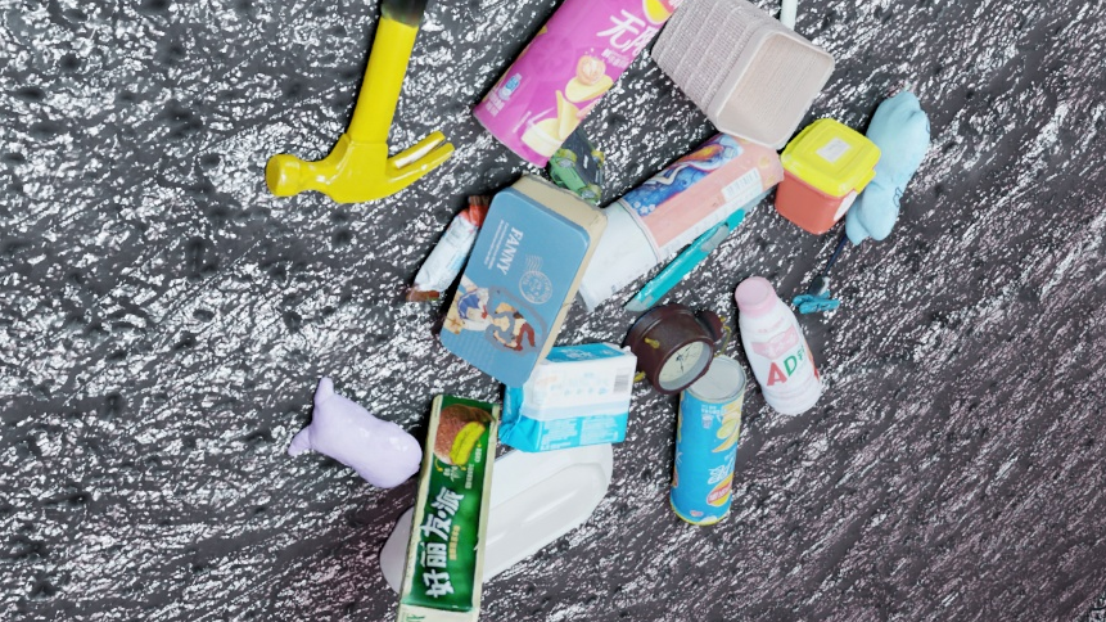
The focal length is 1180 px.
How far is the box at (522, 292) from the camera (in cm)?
96.4
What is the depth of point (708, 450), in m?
1.266
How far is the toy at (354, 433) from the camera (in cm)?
99.7
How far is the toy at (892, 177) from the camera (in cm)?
116.5
